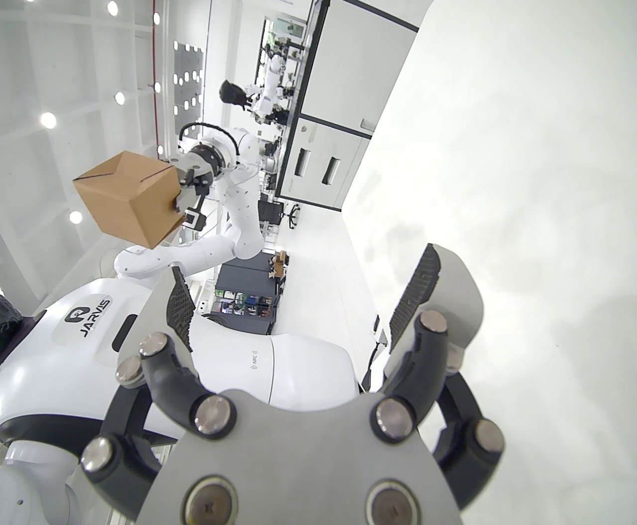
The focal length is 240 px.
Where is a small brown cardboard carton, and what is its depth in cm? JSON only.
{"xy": [129, 194], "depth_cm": 25.8}
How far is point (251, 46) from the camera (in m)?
5.651
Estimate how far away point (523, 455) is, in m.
0.208
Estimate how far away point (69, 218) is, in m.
4.388
